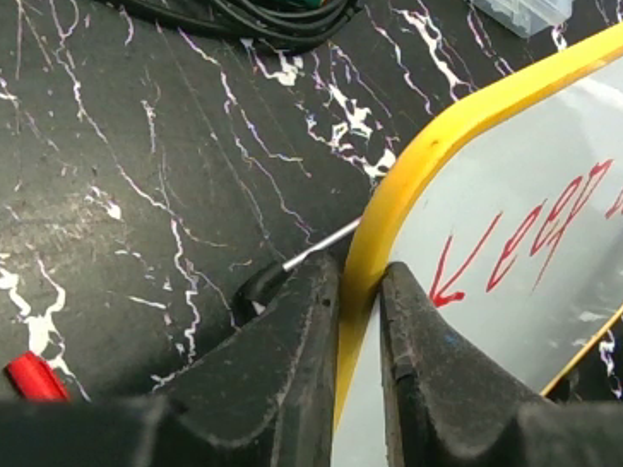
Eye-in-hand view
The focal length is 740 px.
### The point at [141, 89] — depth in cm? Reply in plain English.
Roughly 37.0 cm.

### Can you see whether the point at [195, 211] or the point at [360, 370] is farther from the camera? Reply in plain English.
The point at [195, 211], it's more distant.

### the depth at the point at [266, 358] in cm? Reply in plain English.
Looks like 9.3 cm.

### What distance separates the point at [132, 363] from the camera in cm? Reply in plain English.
I'd say 33.5 cm.

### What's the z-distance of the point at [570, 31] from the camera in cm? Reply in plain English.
It's about 60.4 cm away.

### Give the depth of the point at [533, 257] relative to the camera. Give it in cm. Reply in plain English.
Its depth is about 22.5 cm.

